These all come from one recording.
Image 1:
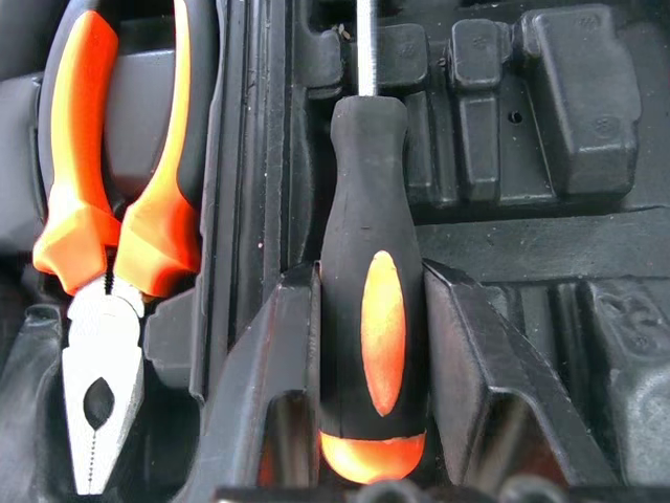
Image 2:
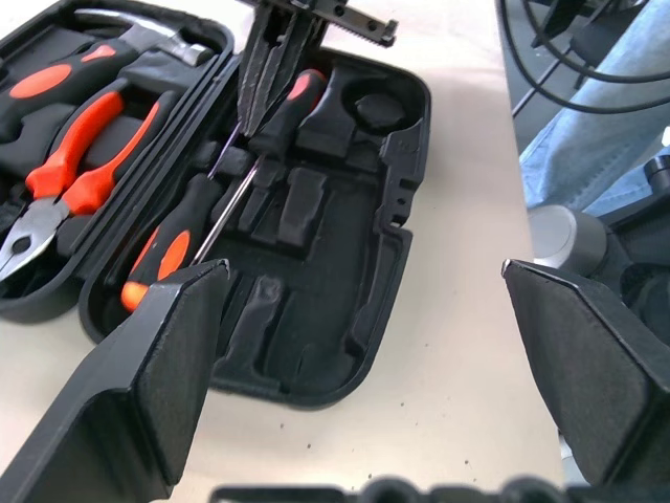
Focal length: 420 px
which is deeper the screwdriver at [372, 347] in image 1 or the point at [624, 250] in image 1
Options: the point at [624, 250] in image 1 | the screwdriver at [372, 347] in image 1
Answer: the point at [624, 250] in image 1
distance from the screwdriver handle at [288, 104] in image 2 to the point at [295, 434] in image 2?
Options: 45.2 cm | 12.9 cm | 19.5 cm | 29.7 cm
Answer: 19.5 cm
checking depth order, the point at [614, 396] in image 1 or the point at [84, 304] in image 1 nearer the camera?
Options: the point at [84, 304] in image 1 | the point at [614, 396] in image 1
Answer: the point at [614, 396] in image 1
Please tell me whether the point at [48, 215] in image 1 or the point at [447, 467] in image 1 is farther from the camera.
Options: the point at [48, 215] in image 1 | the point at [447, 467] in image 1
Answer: the point at [48, 215] in image 1
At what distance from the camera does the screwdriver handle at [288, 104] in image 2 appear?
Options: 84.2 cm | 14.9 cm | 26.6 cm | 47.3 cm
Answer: 26.6 cm
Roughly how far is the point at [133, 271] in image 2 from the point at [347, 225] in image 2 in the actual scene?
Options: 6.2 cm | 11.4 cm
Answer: 11.4 cm
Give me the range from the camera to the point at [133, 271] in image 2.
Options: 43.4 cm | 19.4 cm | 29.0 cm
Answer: 19.4 cm
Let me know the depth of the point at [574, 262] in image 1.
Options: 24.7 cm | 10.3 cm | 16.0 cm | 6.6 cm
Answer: 10.3 cm
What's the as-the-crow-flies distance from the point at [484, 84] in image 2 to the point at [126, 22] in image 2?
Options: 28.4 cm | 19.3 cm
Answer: 28.4 cm
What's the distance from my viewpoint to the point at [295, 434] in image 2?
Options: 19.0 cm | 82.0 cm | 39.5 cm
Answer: 19.0 cm
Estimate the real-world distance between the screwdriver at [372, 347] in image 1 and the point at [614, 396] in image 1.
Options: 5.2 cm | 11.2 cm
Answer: 5.2 cm
